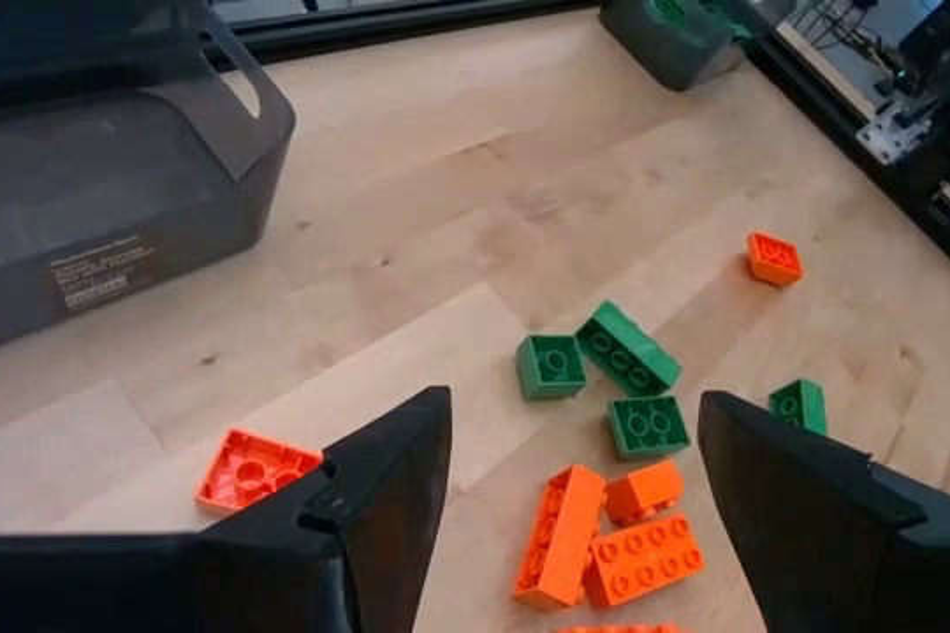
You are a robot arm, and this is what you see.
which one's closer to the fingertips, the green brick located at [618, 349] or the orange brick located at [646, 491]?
the orange brick
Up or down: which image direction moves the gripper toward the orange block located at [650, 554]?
down
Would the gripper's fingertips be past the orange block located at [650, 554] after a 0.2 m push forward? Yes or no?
yes
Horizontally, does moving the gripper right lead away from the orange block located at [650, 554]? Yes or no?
no
